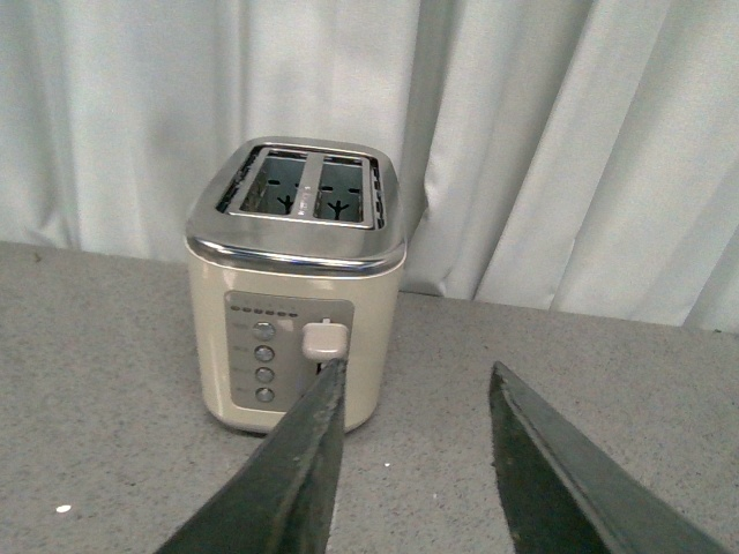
(1) Please determine how far apart the point at (161, 448) and the point at (453, 383) are. (Unit: centimetres) No need to be exact.
Solution: 27
(2) Would you say the point at (161, 448) is behind the point at (148, 154), depth-wise, from the camera's view? True or false?
Solution: False
(3) If you stretched a string from the point at (546, 212) straight to the point at (619, 473), how long would it be? (Unit: centimetres) No need to be exact.
Solution: 49
(4) If I'm looking through this camera, how far away is the point at (166, 361)? (Unit: centimetres) No need to be exact.
Solution: 45
